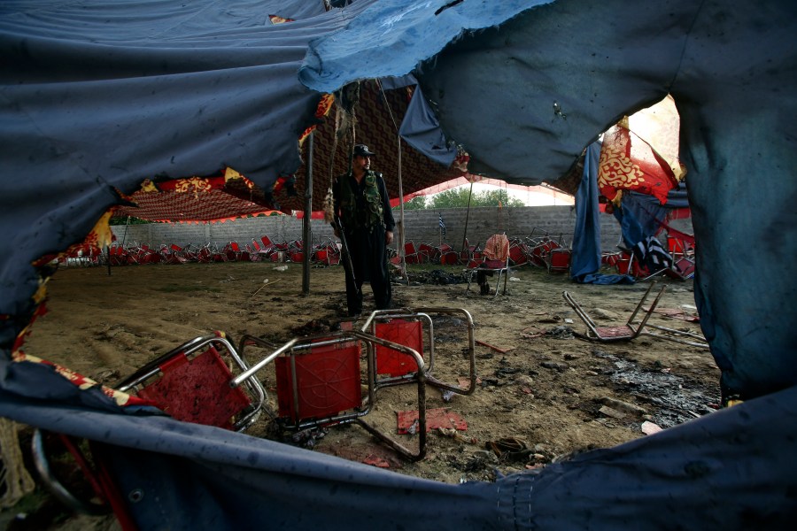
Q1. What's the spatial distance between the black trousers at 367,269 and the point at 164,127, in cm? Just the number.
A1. 262.1

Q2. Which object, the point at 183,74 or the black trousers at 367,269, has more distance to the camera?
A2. black trousers at 367,269

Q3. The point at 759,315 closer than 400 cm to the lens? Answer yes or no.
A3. Yes

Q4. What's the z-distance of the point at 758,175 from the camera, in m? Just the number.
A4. 2.160

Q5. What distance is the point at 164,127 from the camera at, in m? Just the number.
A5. 2.356

